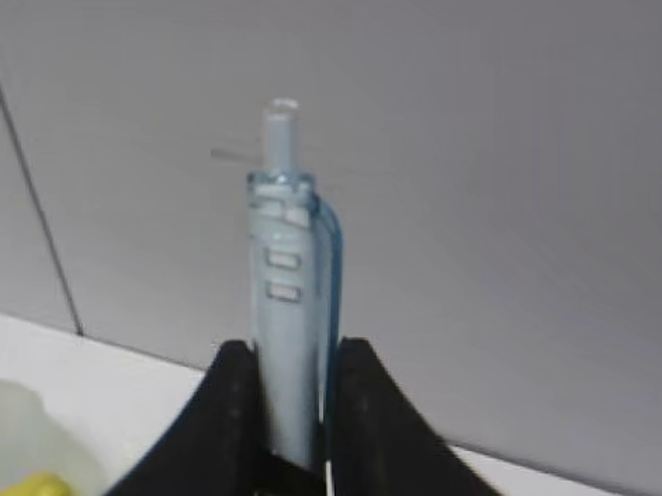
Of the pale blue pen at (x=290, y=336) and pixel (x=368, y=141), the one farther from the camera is pixel (x=368, y=141).
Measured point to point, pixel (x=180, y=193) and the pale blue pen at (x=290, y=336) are 269 mm apart.
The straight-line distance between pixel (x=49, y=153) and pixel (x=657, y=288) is 313 mm.
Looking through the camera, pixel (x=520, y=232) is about 301 mm away.
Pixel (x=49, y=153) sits 381 mm from the camera.
